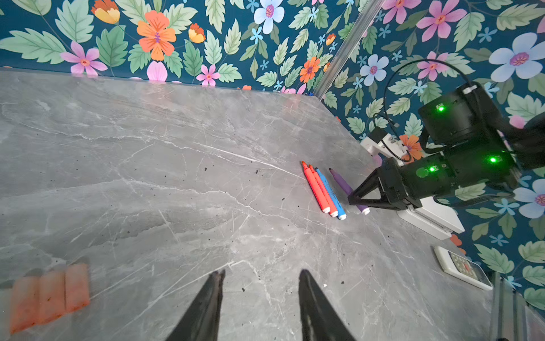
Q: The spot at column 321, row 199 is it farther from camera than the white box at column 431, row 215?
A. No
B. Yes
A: A
